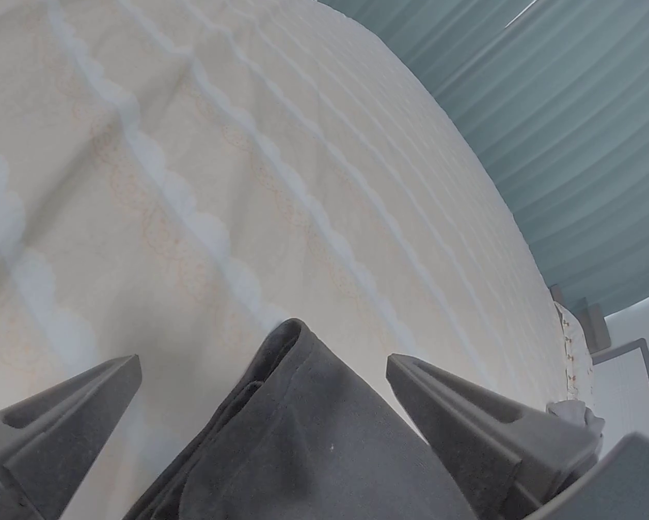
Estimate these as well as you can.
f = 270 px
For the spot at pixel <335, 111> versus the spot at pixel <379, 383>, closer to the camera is the spot at pixel <379, 383>.
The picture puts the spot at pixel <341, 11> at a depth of 115.5 centimetres.
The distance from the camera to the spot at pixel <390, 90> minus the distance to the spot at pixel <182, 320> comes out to 38.7 centimetres.
